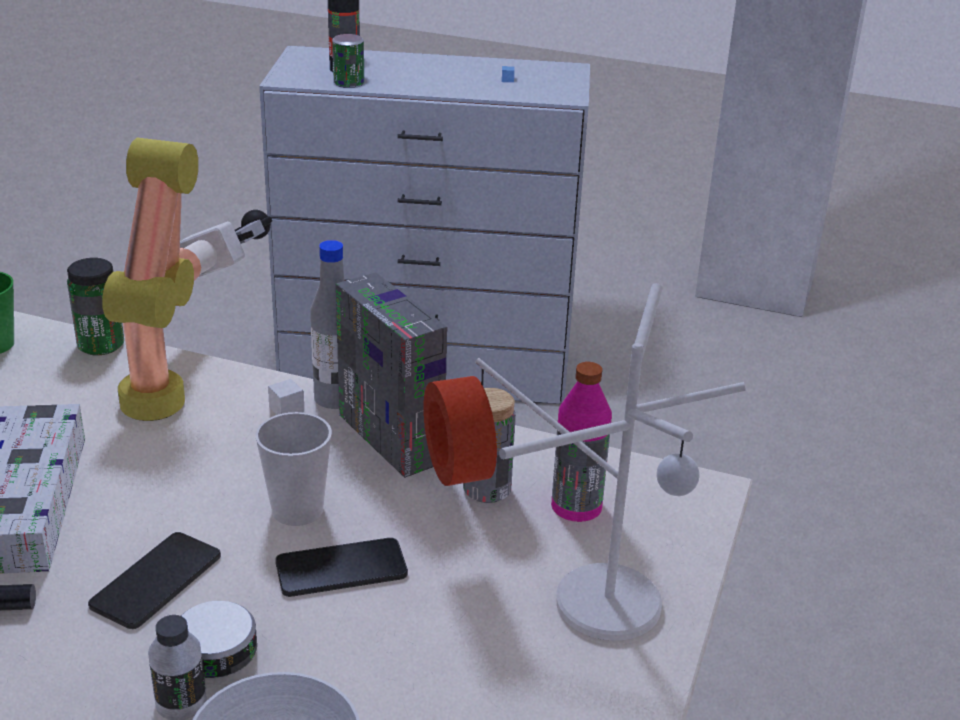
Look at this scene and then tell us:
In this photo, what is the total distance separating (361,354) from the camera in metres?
1.585

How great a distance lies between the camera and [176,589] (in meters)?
1.383

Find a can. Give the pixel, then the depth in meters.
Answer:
(223,636), 1.286 meters

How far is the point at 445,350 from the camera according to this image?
1.522m

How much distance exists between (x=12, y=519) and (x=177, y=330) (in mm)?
2285

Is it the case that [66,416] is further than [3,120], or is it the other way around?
[3,120]

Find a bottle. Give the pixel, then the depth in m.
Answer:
(572, 464), 1.478 m

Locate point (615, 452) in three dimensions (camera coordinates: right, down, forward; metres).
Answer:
(0.176, 0.120, 1.645)

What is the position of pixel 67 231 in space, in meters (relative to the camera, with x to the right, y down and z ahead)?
(-1.361, -0.424, 4.167)

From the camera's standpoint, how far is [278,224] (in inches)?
124.40

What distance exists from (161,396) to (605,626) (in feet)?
2.219

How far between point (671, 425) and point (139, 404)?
0.786 metres

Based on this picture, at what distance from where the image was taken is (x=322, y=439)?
1495 mm

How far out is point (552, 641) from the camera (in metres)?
1.345

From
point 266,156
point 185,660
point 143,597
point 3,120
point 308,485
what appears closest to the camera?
point 185,660

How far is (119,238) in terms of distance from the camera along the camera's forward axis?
13.568 ft

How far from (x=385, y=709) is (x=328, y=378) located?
548 millimetres

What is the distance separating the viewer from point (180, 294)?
5.621ft

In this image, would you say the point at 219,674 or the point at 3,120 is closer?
the point at 219,674
